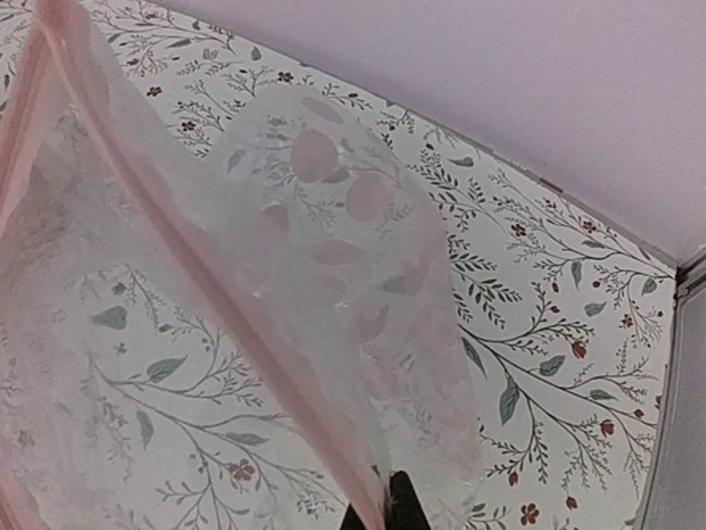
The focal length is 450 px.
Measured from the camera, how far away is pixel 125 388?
0.939 ft

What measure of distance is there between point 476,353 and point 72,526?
327mm

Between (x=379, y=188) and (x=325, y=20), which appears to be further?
(x=325, y=20)

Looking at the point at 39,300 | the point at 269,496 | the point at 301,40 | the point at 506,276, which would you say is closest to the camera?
the point at 269,496

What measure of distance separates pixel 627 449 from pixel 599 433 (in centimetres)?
3.4

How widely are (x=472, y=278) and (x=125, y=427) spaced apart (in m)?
0.297

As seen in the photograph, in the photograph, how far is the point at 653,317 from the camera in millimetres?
386

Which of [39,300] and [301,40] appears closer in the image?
[39,300]

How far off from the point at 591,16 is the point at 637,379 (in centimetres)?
33.0

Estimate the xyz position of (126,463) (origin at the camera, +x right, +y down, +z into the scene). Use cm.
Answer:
(-15.5, 13.4, 26.1)

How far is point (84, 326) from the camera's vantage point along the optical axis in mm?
302

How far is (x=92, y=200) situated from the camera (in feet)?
1.157

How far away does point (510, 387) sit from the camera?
1.087ft

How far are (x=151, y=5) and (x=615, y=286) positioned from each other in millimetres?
678

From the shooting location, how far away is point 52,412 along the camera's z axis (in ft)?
0.873

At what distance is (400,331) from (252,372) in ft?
0.368

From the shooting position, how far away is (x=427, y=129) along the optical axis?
1.507ft

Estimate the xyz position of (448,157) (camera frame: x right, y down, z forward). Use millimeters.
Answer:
(97, -110, 444)

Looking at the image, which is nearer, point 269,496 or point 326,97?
point 269,496

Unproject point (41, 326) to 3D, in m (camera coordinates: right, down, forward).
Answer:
(-0.243, 0.048, 0.293)

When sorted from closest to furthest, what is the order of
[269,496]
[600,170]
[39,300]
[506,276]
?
[269,496] → [39,300] → [506,276] → [600,170]

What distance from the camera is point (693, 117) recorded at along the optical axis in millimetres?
323

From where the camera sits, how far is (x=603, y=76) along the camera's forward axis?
347 millimetres
